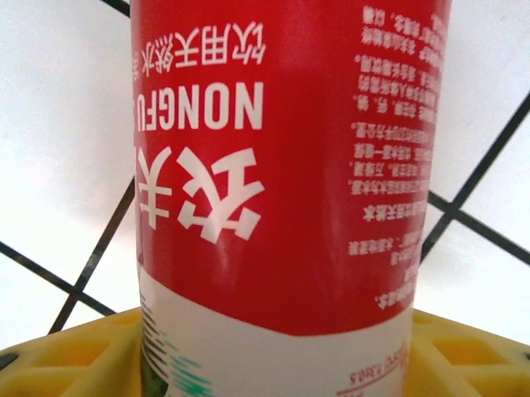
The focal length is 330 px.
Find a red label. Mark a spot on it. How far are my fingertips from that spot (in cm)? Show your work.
Where the fingertips would meet: pixel (268, 319), depth: about 9.4 cm
Red label: pixel (286, 113), depth: about 5.0 cm
Forward = object depth - fingertip depth = 5.0 - 9.4 = -4.4 cm
Right of the fingertips: about 0.2 cm
Down from the fingertips: about -4.7 cm
Straight-line distance = sqrt(forward^2 + right^2 + down^2) = sqrt((-4.4)^2 + 0.2^2 + (-4.7)^2) = 6.4 cm
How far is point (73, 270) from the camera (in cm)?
12.4
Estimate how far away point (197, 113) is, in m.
0.05
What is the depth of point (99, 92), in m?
0.12
